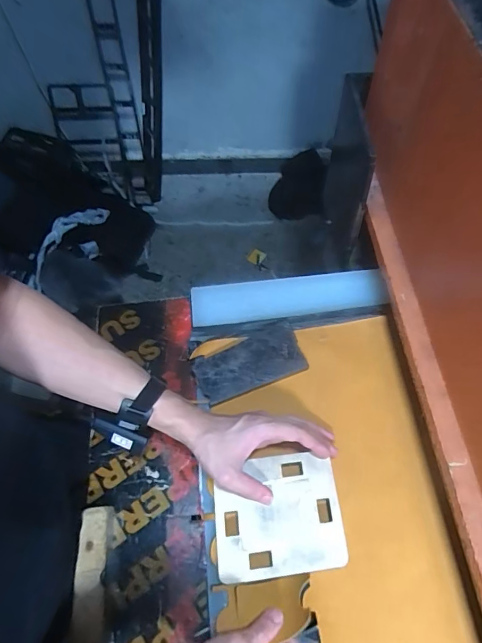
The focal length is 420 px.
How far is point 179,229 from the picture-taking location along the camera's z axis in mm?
1851

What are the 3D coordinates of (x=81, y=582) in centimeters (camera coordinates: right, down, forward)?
(-17.7, 29.0, 49.2)

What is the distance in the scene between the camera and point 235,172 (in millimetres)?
1992

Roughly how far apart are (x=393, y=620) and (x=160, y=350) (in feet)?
1.483

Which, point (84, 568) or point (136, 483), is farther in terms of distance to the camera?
point (136, 483)

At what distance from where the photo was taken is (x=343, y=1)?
4.542ft

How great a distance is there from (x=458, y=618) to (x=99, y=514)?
43.4cm

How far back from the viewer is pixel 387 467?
539mm

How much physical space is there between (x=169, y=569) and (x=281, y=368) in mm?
280

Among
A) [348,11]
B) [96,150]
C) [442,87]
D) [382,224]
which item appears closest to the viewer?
[442,87]

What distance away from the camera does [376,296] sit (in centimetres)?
65.0

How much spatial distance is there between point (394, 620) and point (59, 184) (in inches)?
76.61

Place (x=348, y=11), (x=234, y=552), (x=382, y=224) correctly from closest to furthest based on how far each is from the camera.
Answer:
(x=234, y=552) < (x=382, y=224) < (x=348, y=11)

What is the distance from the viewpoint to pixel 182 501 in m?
0.555

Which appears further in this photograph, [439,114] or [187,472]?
[187,472]

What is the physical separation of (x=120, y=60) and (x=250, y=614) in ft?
5.423

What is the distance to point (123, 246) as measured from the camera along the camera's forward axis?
5.543 ft

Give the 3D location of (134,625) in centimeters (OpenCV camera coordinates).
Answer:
(-12.1, 34.7, 50.1)

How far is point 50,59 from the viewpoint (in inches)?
59.36

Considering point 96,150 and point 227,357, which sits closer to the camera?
point 227,357

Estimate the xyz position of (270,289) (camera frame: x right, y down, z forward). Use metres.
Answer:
(0.049, -0.053, 0.680)

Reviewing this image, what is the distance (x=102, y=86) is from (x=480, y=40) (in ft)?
5.086

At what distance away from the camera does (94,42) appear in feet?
4.763
